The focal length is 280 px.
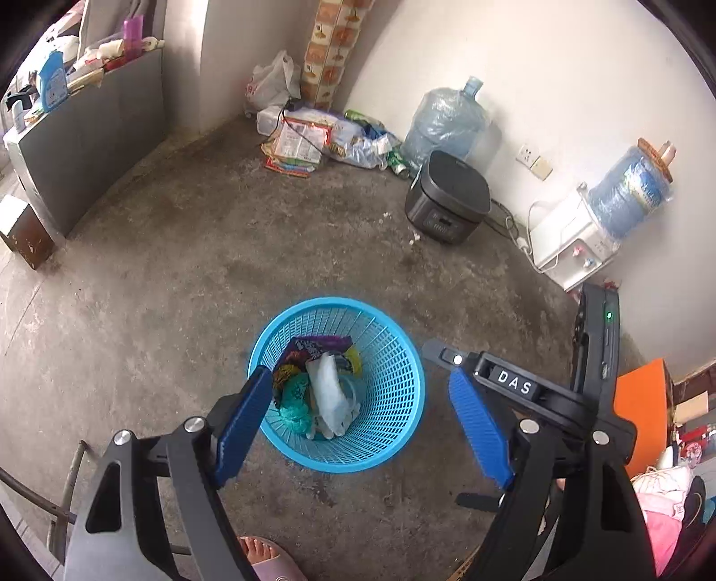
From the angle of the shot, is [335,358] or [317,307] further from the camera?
[335,358]

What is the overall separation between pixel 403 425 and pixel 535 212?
3.957 ft

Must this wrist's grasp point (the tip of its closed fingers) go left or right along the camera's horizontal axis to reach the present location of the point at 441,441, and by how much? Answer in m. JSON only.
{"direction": "right", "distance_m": 0.201}

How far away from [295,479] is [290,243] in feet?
1.867

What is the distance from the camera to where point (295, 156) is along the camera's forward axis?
0.827m

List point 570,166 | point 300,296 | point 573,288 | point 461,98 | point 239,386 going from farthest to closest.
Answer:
point 573,288, point 570,166, point 461,98, point 300,296, point 239,386

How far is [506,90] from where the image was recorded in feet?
2.384

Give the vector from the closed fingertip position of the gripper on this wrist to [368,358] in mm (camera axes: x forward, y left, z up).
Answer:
(375, -20, -75)

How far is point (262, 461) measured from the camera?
45.5 cm

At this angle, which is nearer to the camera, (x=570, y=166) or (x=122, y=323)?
(x=122, y=323)

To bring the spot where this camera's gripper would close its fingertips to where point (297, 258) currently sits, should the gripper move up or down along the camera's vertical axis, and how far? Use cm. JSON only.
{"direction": "up", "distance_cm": 13.9}

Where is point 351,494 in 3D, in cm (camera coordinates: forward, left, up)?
(47.1, 1.4, -40.7)

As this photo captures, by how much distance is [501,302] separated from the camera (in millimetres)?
839

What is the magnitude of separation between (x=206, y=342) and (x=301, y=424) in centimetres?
26.9

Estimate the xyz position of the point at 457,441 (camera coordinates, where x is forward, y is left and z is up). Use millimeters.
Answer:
(583, -245, -351)

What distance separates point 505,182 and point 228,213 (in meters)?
1.138

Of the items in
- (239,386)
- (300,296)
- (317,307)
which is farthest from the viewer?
(300,296)

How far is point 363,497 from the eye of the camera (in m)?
0.474

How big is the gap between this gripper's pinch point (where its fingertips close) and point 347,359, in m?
0.402

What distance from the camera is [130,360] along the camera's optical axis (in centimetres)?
44.3

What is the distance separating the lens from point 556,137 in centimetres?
75.9

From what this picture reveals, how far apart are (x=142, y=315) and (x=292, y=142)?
28.23 inches

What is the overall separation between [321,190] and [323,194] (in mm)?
18

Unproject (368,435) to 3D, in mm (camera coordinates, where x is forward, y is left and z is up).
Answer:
(427, -17, -231)

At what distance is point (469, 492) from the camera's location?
52.7cm

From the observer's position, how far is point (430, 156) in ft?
2.526
